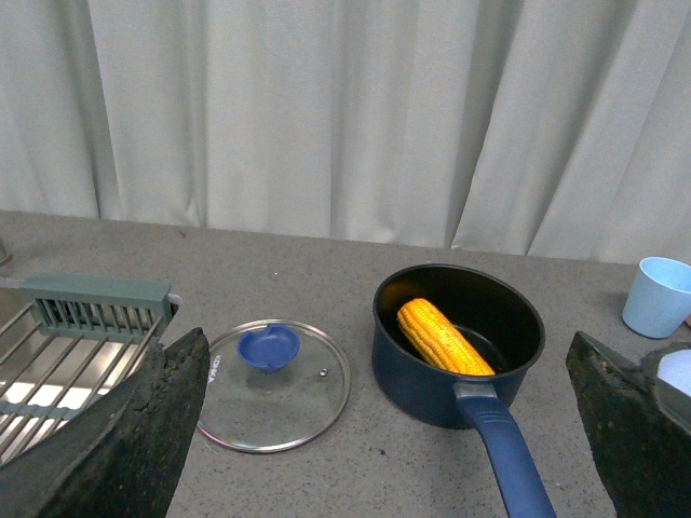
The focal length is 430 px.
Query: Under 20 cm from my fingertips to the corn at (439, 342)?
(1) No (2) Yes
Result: (1) No
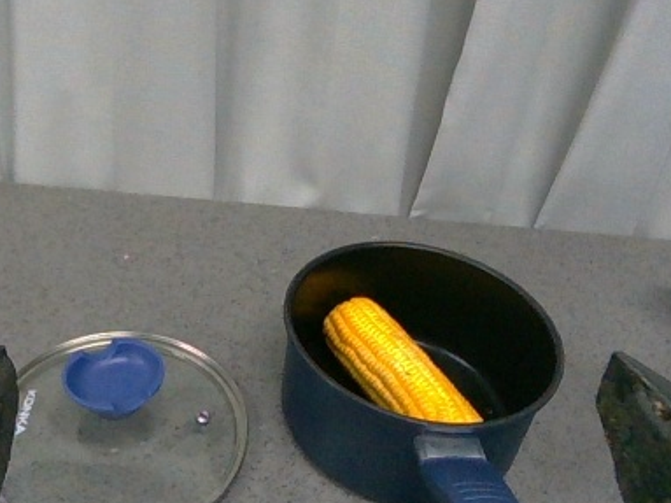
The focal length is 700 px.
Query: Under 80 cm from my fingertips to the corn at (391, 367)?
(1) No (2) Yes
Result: (2) Yes
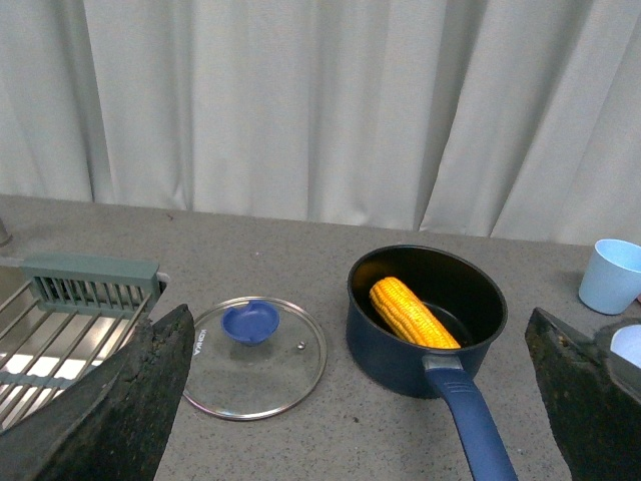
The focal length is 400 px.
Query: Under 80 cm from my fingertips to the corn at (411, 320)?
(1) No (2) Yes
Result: (2) Yes
